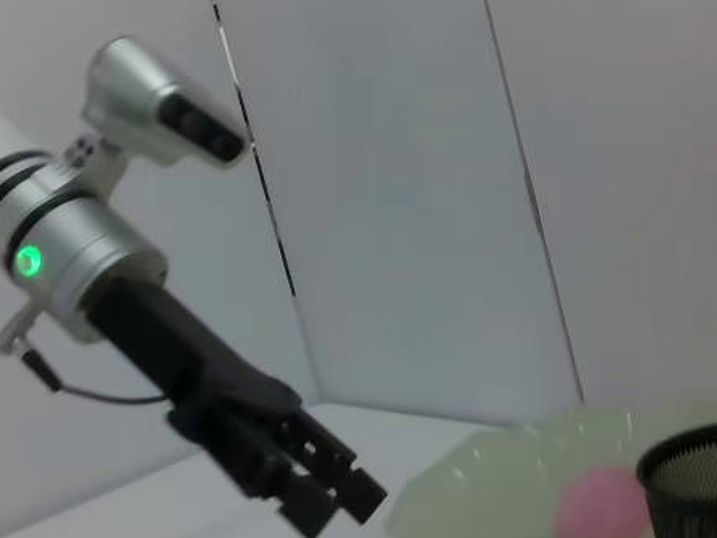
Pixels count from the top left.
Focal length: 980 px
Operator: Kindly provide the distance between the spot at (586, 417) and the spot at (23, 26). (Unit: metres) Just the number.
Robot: 0.630
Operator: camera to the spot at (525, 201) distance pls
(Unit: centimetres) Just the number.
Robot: 72.9
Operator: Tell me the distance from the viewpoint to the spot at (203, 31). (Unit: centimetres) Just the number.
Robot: 100.8
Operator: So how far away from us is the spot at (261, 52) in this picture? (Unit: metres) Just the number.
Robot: 0.962
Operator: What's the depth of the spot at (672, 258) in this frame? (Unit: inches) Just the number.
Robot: 25.0
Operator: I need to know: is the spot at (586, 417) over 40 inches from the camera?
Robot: No
